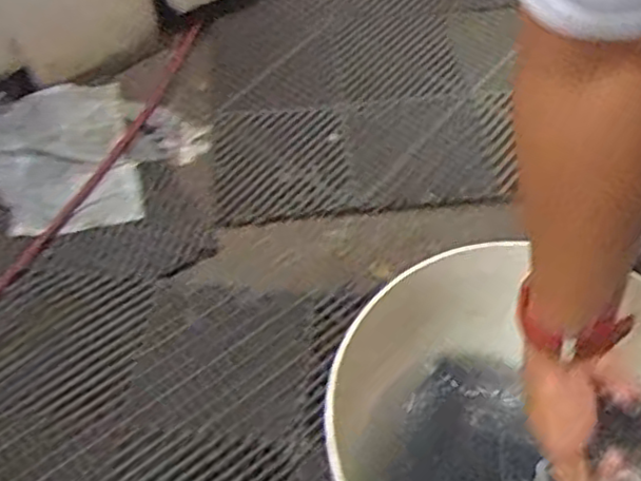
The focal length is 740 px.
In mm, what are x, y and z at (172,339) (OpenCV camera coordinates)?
(-183, 122, 914)

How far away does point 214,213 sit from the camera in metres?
1.040

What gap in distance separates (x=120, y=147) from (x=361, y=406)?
58.9cm

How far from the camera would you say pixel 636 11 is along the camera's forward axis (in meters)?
0.323

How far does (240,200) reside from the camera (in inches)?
41.37

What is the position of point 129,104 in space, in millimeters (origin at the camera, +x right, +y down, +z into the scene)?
(-297, -211, 1151)

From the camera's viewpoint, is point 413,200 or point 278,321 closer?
point 278,321

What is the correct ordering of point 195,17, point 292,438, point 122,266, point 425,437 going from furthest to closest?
1. point 195,17
2. point 122,266
3. point 292,438
4. point 425,437

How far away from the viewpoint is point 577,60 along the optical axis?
38.8 centimetres

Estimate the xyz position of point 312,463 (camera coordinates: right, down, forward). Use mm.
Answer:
(-9, 251, 834)

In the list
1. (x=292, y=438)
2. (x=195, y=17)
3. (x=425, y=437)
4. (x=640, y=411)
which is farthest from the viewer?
(x=195, y=17)

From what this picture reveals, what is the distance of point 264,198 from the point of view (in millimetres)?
1055

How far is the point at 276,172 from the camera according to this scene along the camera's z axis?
108.7cm

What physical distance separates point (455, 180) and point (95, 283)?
1.698 feet

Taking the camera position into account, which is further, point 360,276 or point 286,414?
point 360,276

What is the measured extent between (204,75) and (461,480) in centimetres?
75.8

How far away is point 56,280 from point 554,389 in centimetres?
66.1

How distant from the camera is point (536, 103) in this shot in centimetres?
41.5

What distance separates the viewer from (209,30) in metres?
1.190

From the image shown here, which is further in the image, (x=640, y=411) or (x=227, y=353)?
(x=227, y=353)

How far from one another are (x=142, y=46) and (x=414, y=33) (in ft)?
1.488

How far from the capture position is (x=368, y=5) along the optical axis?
4.160ft

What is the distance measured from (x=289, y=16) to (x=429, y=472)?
80.1 centimetres
